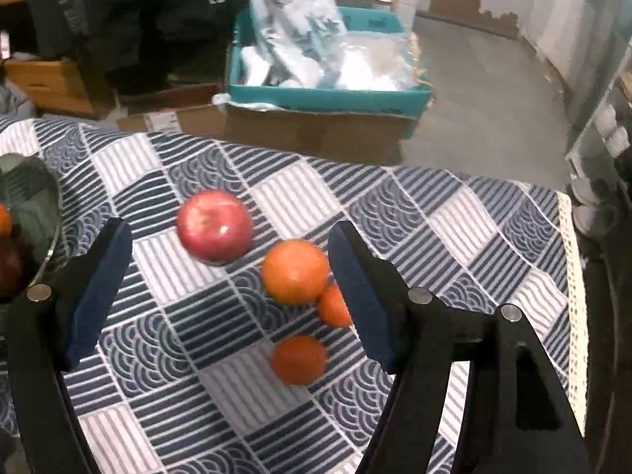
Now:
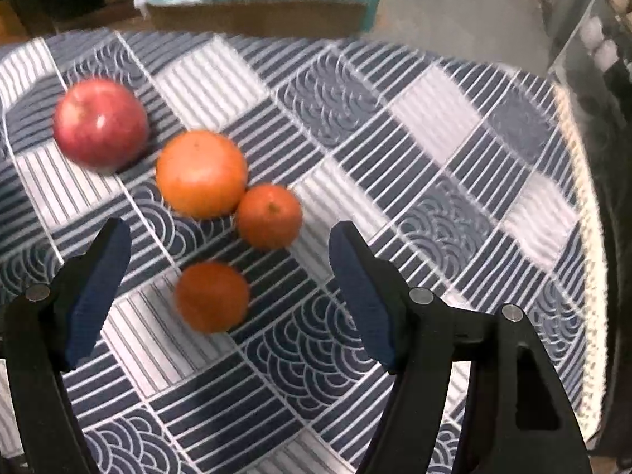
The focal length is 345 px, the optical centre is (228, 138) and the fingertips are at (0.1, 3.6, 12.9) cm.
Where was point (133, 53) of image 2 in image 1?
[232, 163]
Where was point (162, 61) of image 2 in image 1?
[257, 173]
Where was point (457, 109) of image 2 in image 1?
[480, 220]
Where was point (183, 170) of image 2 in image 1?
[285, 271]
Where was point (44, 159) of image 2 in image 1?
[157, 247]
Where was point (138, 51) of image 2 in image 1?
[236, 162]
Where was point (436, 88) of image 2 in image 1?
[465, 205]
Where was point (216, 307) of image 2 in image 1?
[306, 367]
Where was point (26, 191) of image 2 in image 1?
[140, 272]
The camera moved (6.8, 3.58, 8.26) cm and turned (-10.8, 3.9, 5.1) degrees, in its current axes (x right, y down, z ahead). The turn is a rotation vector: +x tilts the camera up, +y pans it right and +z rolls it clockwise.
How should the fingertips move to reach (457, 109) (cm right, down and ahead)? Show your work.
Match in image 1: (480, 220)
Lens distortion: too large to triangulate
Depth by eye ≈ 26.7 cm
Right of the camera ≈ 21.2 cm
Down from the camera ≈ -2.7 cm
Offset = (right, down, depth) - fingertips = (21.2, -2.7, 26.7) - (0.1, 3.6, 12.9) = (21.1, -6.3, 13.8) cm
Between the fingers? no
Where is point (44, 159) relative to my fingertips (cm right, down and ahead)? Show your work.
Match in image 1: (157, 247)
Lens distortion: too large to triangulate
Depth by eye ≈ 26.5 cm
Right of the camera ≈ -15.7 cm
Down from the camera ≈ 1.8 cm
Offset = (right, down, depth) - fingertips = (-15.7, 1.8, 26.5) - (0.1, 3.6, 12.9) = (-15.8, -1.8, 13.6) cm
Between the fingers? no
